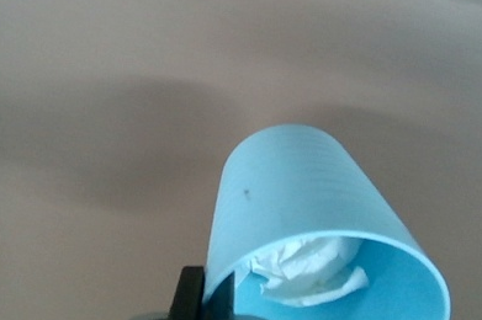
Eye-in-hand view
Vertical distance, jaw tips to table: 0.13 m.
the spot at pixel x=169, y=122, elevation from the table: 0.00 m.
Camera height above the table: 0.26 m.
